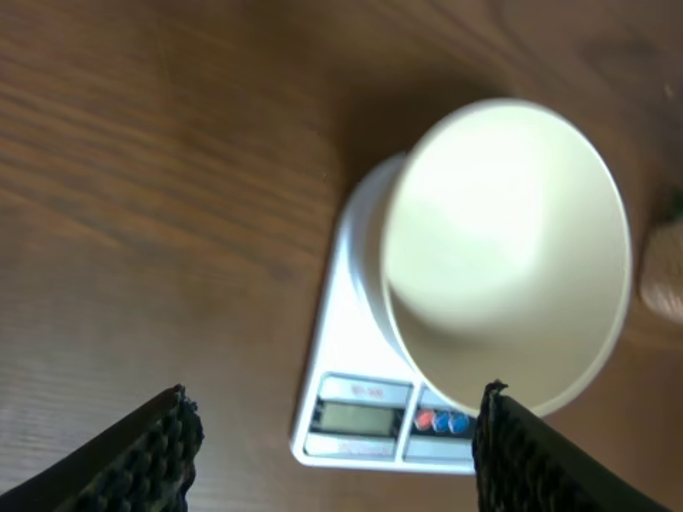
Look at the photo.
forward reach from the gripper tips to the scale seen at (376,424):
0.156m
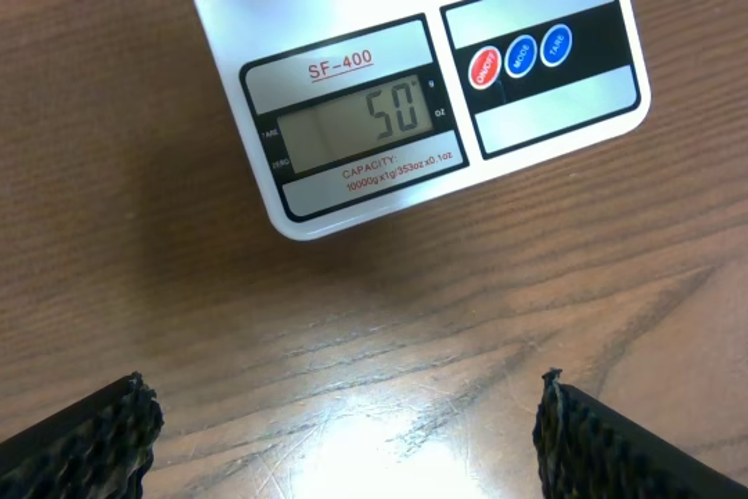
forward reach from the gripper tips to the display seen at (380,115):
0.088m
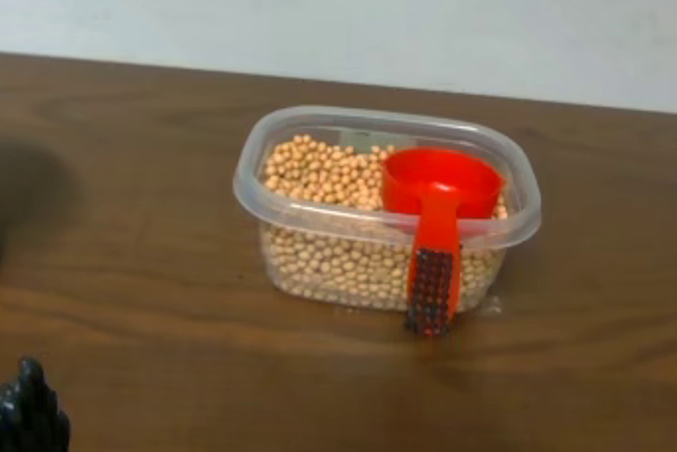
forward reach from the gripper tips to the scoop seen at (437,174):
0.264m
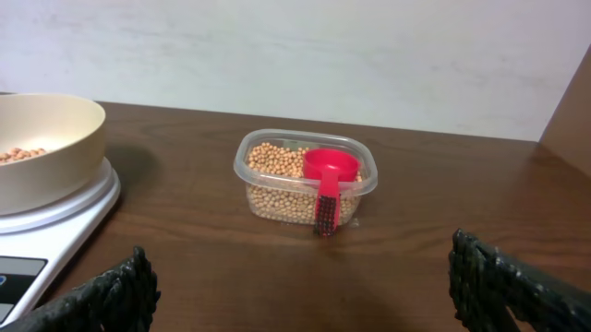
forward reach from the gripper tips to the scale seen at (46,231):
0.152m
